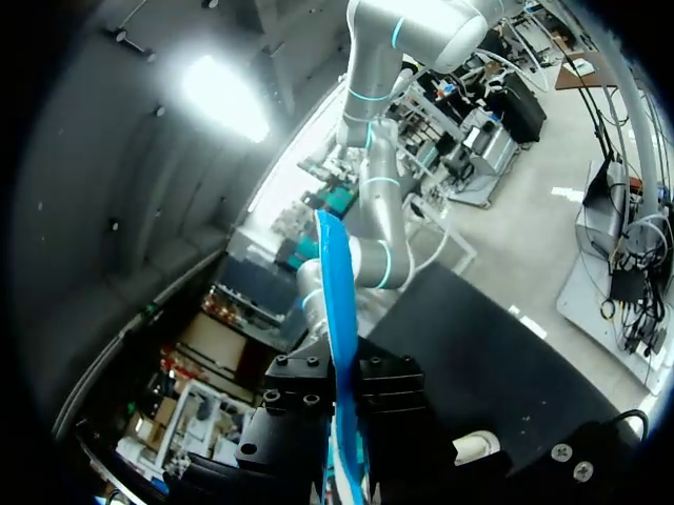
From the camera, how far is the point at (398, 109)? Reply in plain English.
The depth of the point at (398, 109) is 309.7 centimeters.
How far off is the point at (503, 409) from whoever took this picture? Reply in plain English.
The image puts the point at (503, 409) at a depth of 23.5 centimeters.
Determine the distance from the point at (398, 109) to the point at (251, 341). Reply in plain English.
A string stretched from the point at (398, 109) to the point at (251, 341) would measure 515.1 centimeters.
At what distance from the camera does the point at (470, 169) appear? Reply in plain English.
From the viewpoint of this photo, the point at (470, 169) is 176.8 centimeters away.
Depth estimate for the point at (251, 341), please. Reply in plain English.
The point at (251, 341) is at a depth of 402.6 centimeters.
